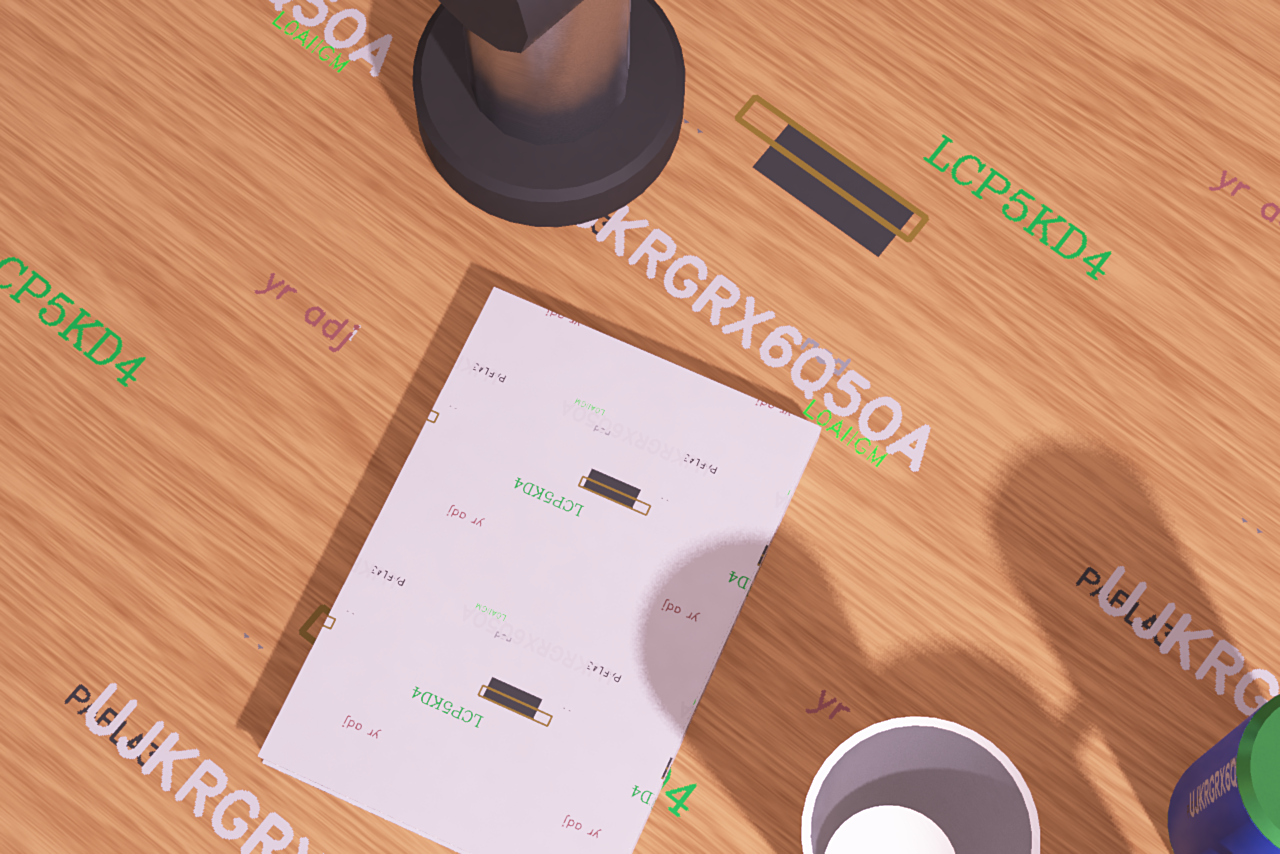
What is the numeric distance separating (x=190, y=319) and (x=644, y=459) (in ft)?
0.671

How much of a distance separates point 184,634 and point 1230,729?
428 mm

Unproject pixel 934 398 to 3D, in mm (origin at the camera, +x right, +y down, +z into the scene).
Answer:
(125, -12, 1061)

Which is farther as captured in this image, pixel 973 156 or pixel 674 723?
pixel 973 156

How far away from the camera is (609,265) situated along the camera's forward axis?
107.8 centimetres

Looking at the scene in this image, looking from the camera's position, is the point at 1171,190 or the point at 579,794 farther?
the point at 1171,190

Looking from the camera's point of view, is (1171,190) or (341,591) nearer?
(341,591)

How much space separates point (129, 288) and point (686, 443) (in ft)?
0.816

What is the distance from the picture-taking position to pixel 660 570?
1020mm

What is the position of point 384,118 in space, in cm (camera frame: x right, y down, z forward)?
(-11.2, -13.5, 109.8)

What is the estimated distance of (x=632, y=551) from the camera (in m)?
1.022

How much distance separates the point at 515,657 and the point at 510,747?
37 millimetres

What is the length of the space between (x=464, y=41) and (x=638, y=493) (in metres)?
0.199

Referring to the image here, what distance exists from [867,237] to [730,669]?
0.658 ft

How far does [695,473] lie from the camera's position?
3.390 feet

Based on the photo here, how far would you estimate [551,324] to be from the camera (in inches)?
41.46

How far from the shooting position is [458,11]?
36.90 inches

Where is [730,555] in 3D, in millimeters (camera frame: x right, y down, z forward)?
(37, 52, 1023)

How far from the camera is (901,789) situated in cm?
98.3

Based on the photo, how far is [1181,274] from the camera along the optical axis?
108.1 centimetres

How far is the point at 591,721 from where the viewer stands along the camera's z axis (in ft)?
3.281
